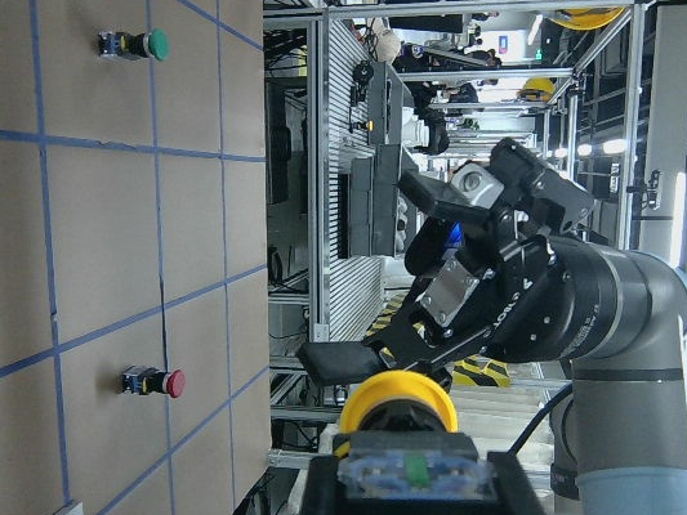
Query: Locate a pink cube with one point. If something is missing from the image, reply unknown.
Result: unknown
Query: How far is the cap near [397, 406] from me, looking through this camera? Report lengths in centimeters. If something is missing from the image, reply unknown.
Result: Along the camera's viewing axis, the cap near [397, 406] is 17.9cm out.
